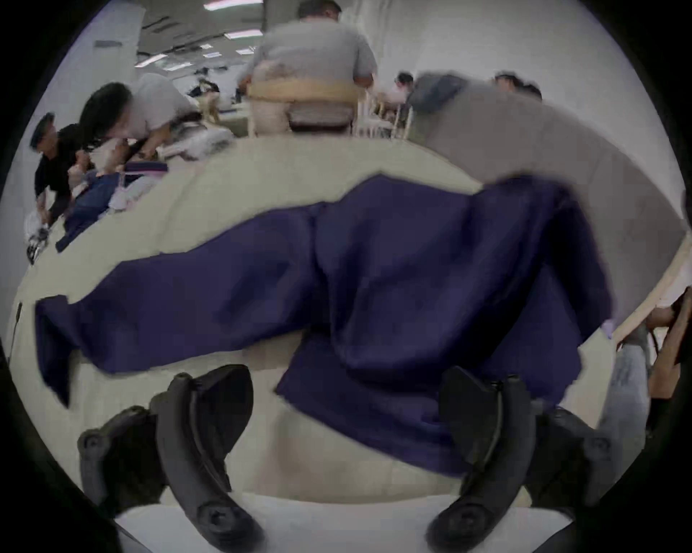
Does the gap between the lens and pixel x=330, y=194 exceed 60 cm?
No

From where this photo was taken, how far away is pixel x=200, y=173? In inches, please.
12 in from the camera.

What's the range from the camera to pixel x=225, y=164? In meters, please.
Somewhere near 0.34 m.

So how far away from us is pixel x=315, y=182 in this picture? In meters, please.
Around 0.30 m.

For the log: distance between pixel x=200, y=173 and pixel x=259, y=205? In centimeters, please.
~22 cm

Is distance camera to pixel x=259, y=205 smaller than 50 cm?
Yes

